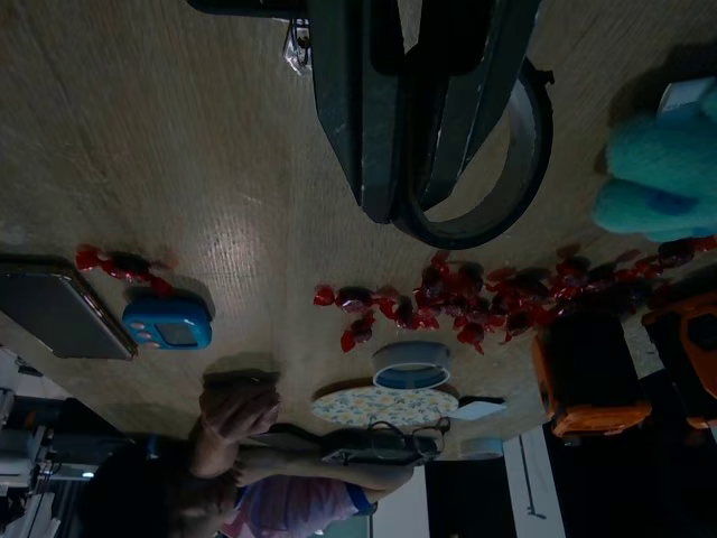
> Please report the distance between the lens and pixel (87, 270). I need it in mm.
320 mm
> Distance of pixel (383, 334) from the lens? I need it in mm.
414 mm
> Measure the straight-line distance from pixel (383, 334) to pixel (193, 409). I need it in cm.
40.5 cm
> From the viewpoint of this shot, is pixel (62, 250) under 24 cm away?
no
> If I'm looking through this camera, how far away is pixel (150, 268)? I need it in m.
0.323 m
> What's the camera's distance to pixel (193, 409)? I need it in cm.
67.5 cm
